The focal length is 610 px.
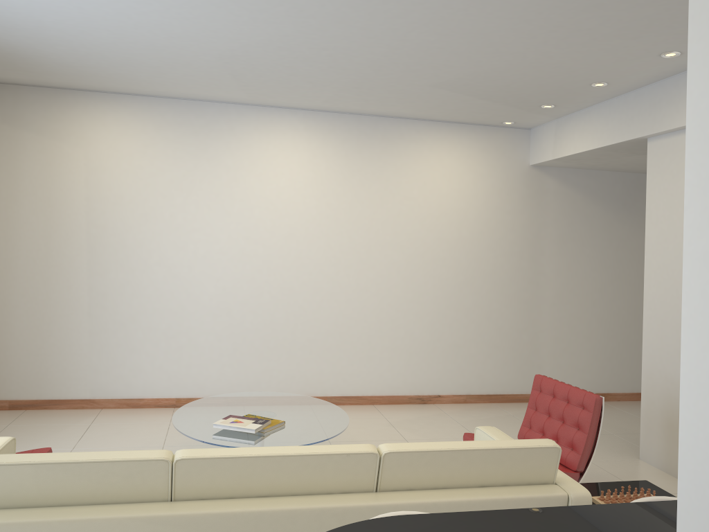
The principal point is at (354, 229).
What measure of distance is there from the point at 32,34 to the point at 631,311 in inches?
271

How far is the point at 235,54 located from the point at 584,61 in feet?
8.88

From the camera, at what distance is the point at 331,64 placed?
5.01m

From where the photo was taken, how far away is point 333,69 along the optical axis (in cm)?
514

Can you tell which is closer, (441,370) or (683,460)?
(683,460)

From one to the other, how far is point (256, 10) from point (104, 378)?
412cm

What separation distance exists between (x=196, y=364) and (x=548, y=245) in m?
4.19

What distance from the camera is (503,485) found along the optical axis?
2544 millimetres

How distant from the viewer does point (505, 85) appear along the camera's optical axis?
5417 millimetres

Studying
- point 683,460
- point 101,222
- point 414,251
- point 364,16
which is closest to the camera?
point 683,460

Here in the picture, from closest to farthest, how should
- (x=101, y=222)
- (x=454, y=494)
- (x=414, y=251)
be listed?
(x=454, y=494), (x=101, y=222), (x=414, y=251)

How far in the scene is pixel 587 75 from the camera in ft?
16.4

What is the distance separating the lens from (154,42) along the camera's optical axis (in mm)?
4626

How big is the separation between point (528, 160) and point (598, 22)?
3.38 metres

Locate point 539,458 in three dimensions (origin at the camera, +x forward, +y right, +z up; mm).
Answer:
(2545, 769, -951)

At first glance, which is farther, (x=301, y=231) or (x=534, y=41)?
(x=301, y=231)

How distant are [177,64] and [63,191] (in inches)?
77.6

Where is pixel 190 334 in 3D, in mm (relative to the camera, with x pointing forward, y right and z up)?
(6342, -1702, -1087)

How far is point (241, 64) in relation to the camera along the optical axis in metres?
5.11

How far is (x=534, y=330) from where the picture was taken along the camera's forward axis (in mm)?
7162

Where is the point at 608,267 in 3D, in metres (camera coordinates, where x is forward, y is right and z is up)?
(7.39, 3.06, -0.45)

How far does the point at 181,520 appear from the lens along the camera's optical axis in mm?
2182

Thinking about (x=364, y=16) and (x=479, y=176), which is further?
(x=479, y=176)
